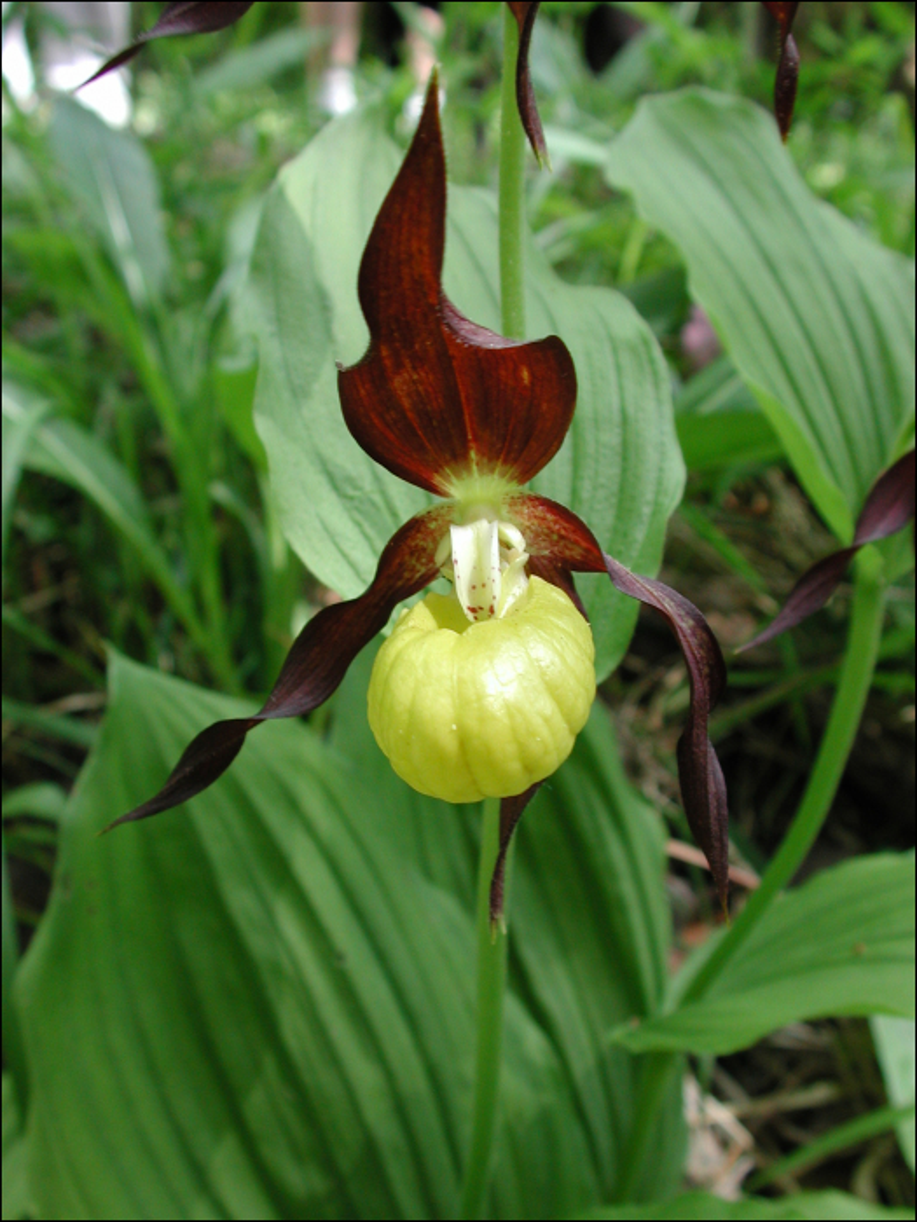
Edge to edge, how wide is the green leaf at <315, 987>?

76 mm

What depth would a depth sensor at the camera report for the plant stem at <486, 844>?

114 mm

